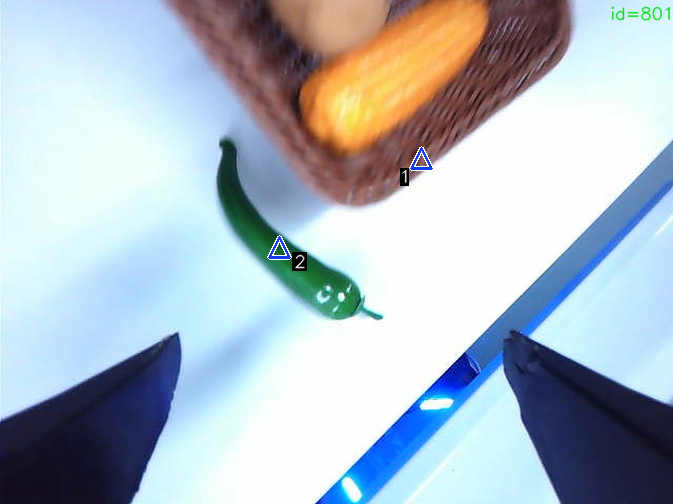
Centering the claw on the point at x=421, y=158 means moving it 4.2 cm to the right and 2.8 cm up.
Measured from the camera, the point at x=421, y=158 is 26.5 cm away.
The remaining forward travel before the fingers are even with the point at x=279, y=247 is 17.5 cm.
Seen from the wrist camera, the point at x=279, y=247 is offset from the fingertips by 4.2 cm to the left.
